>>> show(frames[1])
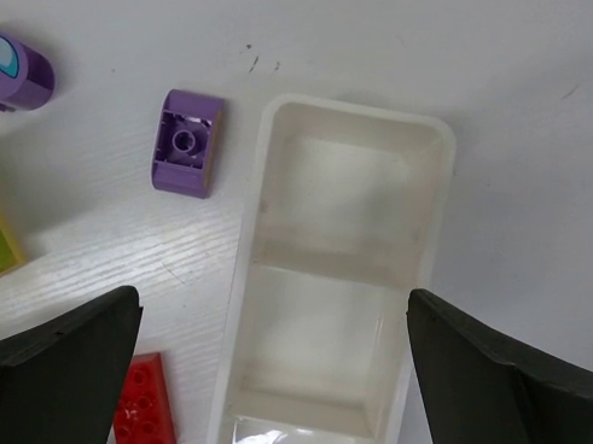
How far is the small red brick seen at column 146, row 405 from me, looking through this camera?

0.285 m

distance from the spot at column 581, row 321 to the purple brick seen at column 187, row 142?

0.272 m

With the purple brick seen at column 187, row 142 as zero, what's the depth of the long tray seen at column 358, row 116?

-0.044 m

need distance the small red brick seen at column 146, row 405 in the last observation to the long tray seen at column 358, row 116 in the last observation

0.212 m

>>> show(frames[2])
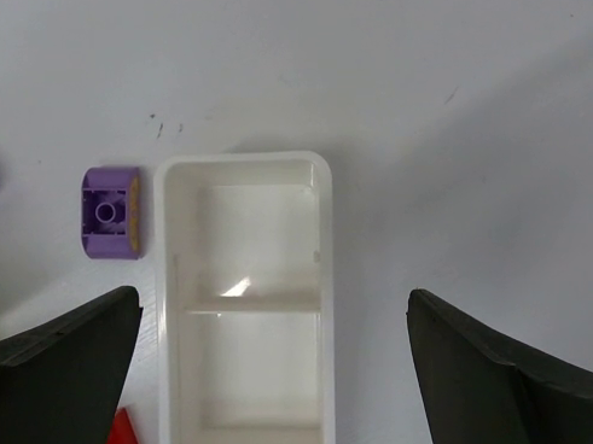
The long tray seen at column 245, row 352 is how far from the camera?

0.316 m

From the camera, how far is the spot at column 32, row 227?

0.329 m

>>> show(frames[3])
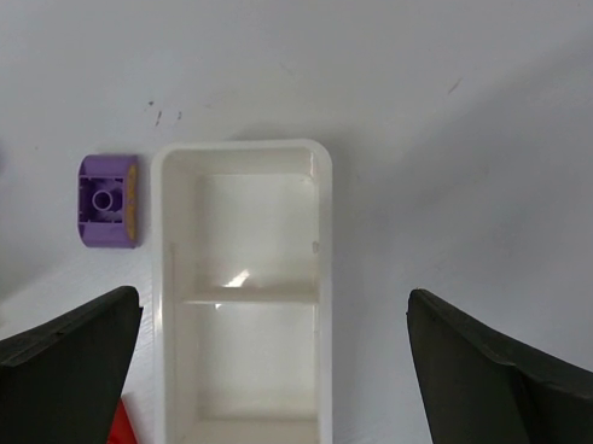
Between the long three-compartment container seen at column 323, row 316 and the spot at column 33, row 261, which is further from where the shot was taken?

The spot at column 33, row 261

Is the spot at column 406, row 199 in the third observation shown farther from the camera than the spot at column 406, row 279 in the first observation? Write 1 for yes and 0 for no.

1

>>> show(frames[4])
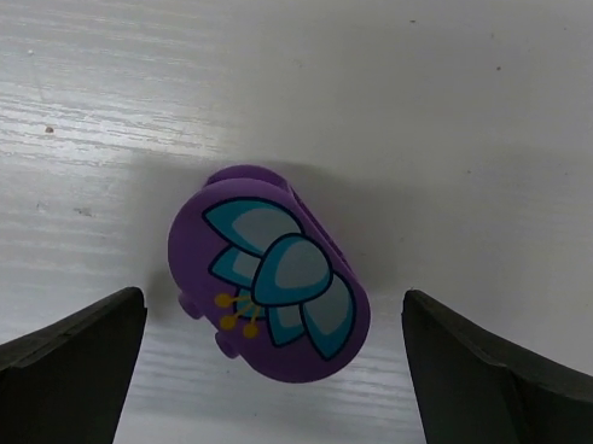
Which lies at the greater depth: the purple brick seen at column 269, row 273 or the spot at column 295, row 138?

The spot at column 295, row 138

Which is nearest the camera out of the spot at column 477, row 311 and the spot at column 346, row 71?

The spot at column 346, row 71

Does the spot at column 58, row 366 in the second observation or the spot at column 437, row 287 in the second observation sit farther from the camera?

The spot at column 437, row 287 in the second observation

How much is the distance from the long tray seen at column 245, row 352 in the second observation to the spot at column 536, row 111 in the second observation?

0.251 m

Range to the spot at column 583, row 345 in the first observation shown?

0.301 m

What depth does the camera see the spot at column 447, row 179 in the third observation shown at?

0.311 m

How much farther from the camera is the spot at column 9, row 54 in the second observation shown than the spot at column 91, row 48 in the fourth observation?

0.195 m

